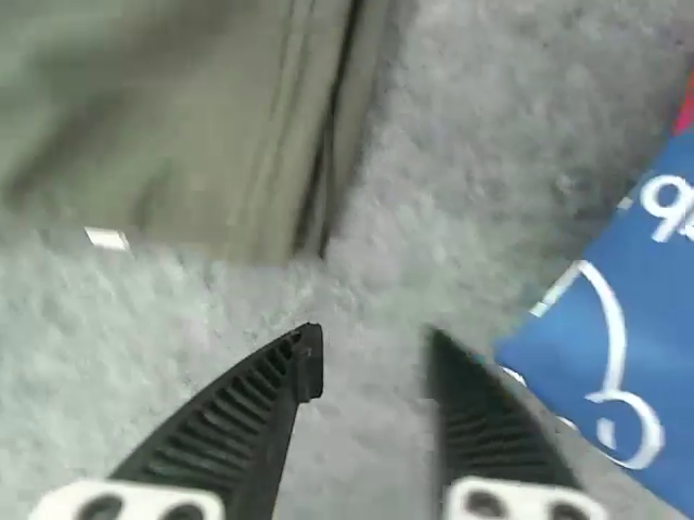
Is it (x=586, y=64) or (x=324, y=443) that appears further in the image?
(x=324, y=443)

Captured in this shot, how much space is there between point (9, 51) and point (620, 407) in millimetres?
248

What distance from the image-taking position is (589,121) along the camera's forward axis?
187mm

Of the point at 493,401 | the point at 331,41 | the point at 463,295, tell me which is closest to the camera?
the point at 493,401

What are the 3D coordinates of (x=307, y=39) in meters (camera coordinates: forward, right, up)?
(0.178, -0.018, 0.080)

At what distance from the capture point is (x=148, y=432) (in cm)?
21.8

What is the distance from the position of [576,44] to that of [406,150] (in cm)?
7.2

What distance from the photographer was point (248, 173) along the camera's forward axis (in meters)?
0.19

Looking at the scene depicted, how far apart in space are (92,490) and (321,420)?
0.15 meters

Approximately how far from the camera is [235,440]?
0.09 meters

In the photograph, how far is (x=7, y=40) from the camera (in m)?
0.18

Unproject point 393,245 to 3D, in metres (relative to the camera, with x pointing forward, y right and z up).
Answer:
(0.197, 0.014, 0.006)

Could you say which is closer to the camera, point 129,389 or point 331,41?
point 331,41

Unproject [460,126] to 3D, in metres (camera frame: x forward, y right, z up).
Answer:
(0.186, 0.039, 0.051)

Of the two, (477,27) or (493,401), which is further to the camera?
(477,27)

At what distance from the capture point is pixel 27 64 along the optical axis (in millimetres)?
179

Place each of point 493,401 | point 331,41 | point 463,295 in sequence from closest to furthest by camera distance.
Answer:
point 493,401 → point 331,41 → point 463,295

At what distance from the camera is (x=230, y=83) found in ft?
0.59

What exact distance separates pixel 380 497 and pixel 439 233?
0.414 ft

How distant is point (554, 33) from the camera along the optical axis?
0.588ft

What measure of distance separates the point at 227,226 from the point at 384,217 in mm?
63

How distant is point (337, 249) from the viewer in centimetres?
19.7

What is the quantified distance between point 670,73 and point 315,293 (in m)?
0.16
